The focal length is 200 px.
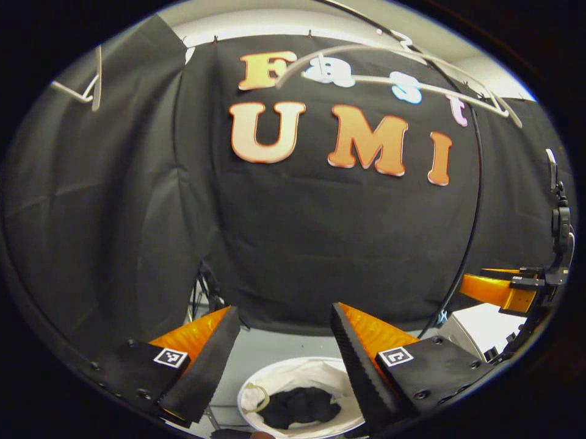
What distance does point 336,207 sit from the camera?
884 mm

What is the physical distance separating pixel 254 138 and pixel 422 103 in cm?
83.0

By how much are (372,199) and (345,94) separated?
574mm

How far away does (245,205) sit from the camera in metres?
0.874

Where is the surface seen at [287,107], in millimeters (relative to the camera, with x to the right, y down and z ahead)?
(-16, -551, 718)

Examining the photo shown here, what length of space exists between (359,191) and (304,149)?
320mm

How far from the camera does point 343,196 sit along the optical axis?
33.93 inches

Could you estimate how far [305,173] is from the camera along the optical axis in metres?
0.839

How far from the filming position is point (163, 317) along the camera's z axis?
66.5 centimetres

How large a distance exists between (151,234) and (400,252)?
1.113 m

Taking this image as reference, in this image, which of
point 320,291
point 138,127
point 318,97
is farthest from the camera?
point 320,291

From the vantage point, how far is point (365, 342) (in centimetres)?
8.8

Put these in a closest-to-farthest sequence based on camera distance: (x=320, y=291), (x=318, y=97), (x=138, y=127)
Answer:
(x=138, y=127) < (x=318, y=97) < (x=320, y=291)

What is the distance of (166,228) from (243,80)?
2.801ft

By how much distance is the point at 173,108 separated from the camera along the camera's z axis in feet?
2.179

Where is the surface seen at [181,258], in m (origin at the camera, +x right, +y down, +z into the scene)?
(-0.523, 0.210, 0.796)

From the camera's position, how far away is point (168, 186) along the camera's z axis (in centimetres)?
70.8

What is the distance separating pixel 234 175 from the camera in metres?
0.818

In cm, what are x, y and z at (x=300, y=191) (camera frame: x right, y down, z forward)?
(3.5, -14.4, 86.4)

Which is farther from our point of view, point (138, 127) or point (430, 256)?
point (430, 256)

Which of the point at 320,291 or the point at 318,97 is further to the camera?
the point at 320,291

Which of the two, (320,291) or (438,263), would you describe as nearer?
(438,263)

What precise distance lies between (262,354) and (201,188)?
3.398 ft
